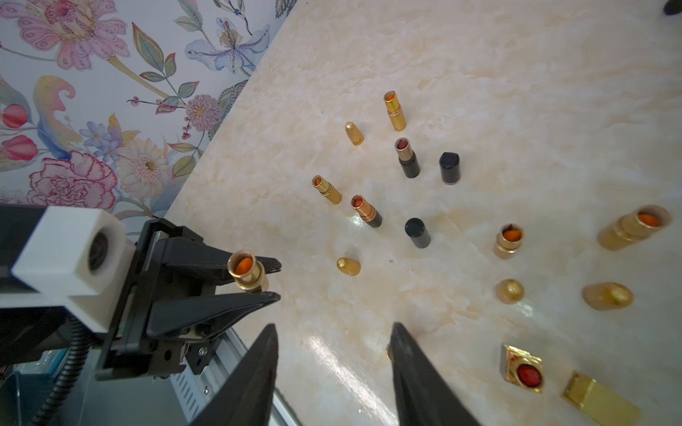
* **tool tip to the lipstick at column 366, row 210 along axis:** 17.8 cm
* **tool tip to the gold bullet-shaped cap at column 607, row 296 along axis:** 6.9 cm
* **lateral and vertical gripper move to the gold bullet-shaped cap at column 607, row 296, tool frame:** right: 20.3 cm and down: 4.9 cm
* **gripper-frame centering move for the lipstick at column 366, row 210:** right: 3.5 cm and down: 4.0 cm
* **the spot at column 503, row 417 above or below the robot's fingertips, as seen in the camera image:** below
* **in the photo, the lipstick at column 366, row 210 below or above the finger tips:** above
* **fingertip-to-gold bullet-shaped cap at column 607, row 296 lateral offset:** right: 20.3 cm
